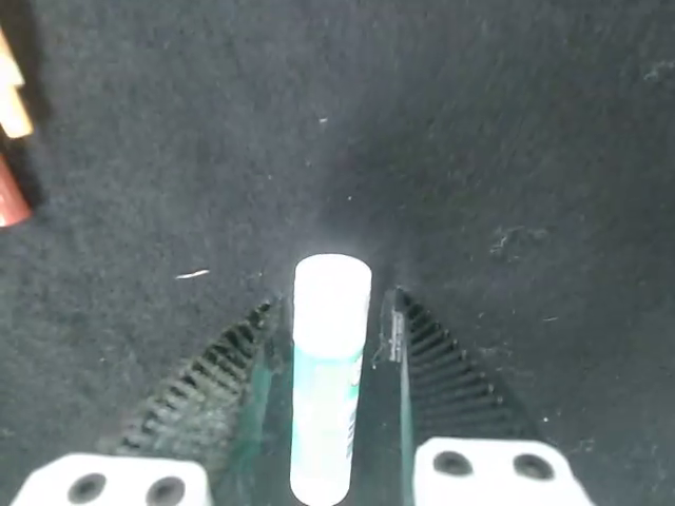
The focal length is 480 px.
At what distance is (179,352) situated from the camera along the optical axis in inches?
5.82

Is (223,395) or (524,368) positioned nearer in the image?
(223,395)

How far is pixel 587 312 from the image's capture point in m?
0.140

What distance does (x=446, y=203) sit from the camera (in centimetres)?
12.7

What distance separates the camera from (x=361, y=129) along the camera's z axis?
0.119 meters

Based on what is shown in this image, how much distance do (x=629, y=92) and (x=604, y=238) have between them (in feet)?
0.126

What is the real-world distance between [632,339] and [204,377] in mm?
125

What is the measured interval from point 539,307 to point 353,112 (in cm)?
7.8

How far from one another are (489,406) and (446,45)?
0.258 ft

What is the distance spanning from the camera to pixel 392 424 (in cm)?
16.2

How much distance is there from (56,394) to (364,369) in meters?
0.101

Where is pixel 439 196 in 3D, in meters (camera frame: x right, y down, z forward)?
(0.028, -0.013, 0.126)

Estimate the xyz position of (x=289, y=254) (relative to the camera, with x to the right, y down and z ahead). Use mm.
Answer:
(-12, 2, 133)

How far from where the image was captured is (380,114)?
0.384ft

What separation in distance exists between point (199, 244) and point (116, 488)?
0.235ft

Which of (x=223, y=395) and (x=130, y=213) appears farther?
(x=130, y=213)

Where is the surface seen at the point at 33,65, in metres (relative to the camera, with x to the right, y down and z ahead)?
(-0.071, -0.043, 0.114)

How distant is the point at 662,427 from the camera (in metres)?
0.159

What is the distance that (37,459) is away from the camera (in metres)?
0.171

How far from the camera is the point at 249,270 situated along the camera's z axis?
0.136 m
